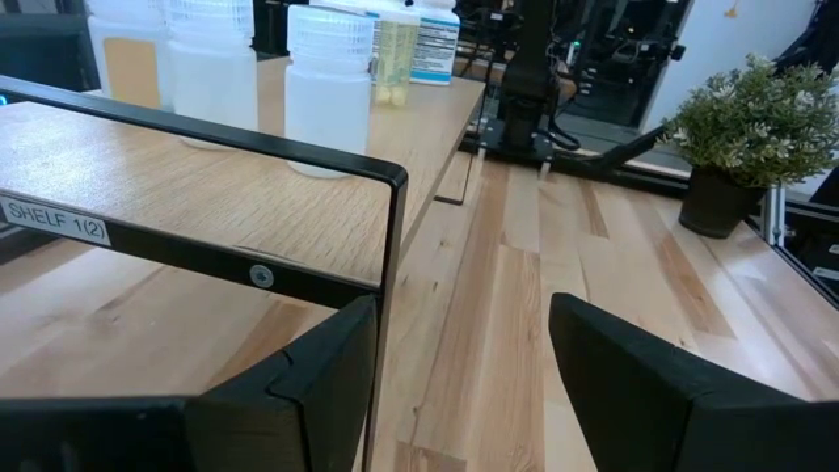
Needed: the hand-frame displacement taking the fingertips to the white bottle @ <331, 33>.
It's 4.3 centimeters to the left, 7.3 centimeters up and 6.6 centimeters forward.
